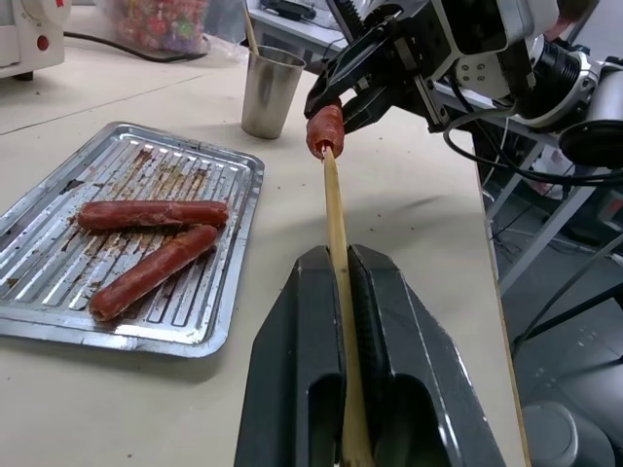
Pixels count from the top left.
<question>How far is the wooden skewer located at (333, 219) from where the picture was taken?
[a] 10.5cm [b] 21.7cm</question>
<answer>a</answer>
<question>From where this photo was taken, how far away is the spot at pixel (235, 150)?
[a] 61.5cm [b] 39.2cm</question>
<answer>b</answer>
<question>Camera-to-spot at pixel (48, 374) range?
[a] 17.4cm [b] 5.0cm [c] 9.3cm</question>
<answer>a</answer>
